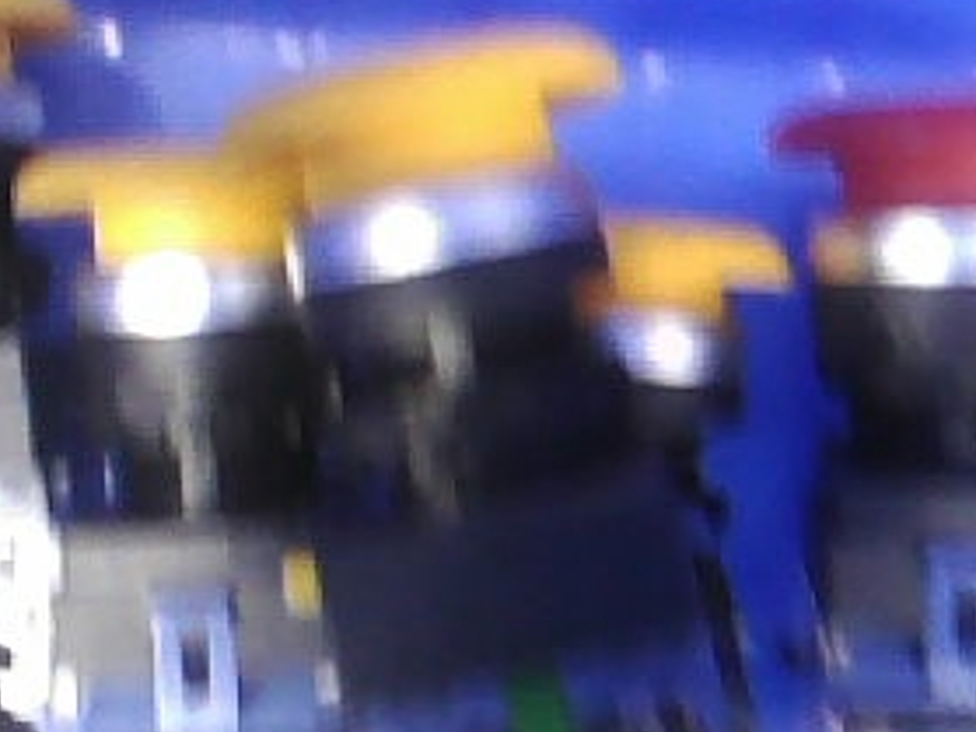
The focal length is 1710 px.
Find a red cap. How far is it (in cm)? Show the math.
Position in the image: (946, 152)
Edges: (953, 99), (953, 204)
Span in pixels = 204 - 99 = 105 px
True span ≈ 1.1 cm
Depth = focal length * true span / span in pixels = 1710 * 1.1 / 105 = 17.9 cm
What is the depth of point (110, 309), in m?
0.18
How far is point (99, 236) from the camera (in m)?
0.18
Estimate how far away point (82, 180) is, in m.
0.18
